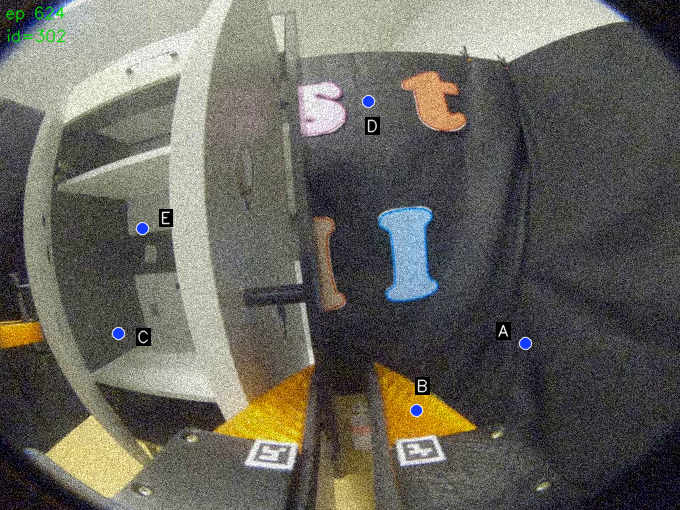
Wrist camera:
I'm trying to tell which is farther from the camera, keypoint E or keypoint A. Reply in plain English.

Keypoint A, I'd say.

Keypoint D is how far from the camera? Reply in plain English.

27 in, roughly.

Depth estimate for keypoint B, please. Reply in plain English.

I'd estimate 4 in.

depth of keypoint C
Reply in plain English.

Its depth is about 18 in.

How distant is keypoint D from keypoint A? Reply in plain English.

Best guess: 37 in.

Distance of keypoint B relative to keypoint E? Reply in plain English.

approx 29 in

